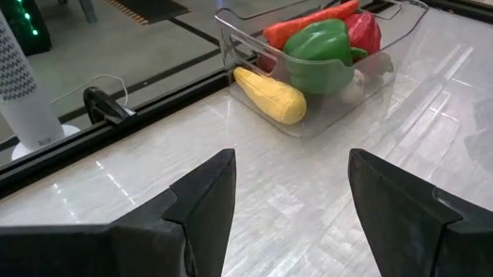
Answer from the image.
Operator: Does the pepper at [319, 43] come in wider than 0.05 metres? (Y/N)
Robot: Y.
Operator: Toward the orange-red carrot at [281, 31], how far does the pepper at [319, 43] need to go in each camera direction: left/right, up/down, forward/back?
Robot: 0.04 metres left, then 0.03 metres up, then 0.08 metres forward.
